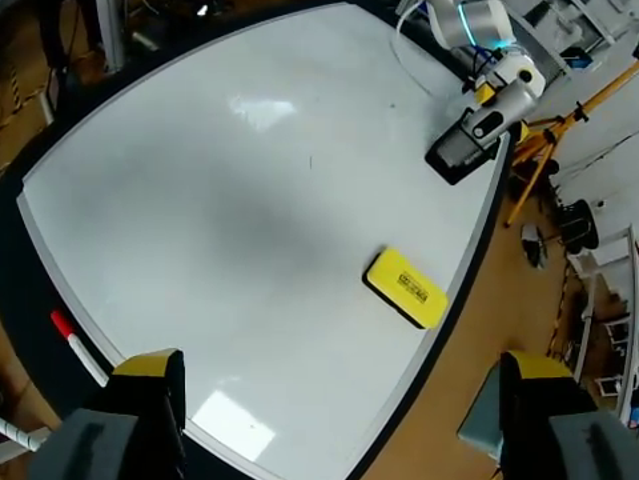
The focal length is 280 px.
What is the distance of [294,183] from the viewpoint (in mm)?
348

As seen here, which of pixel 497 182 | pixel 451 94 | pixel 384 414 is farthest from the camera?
pixel 451 94

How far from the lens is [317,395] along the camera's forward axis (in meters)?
0.27

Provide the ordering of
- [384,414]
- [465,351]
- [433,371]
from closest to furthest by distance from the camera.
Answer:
[384,414] < [433,371] < [465,351]

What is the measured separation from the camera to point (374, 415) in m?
0.28

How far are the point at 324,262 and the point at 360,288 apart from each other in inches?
2.09

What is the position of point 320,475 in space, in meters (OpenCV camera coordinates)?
(-0.006, 0.267, 0.237)

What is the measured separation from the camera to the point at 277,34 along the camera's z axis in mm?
447

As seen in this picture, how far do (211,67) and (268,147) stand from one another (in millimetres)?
198

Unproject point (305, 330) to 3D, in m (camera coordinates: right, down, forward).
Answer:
(-0.016, 0.097, 0.293)

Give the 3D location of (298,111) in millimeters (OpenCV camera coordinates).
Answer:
(-34, -192, 390)

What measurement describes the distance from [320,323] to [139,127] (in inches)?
13.94

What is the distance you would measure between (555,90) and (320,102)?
7.226ft

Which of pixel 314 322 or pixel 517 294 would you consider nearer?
pixel 314 322

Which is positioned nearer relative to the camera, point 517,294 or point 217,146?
point 217,146

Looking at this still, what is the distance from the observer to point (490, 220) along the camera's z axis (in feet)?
1.44

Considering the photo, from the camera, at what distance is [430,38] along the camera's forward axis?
649mm

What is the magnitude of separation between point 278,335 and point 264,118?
0.946ft

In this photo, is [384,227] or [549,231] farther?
[549,231]

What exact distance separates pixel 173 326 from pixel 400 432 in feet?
3.88

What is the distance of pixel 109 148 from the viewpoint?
28.9 cm

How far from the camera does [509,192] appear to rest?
1.73m

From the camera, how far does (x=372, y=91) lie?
456 mm
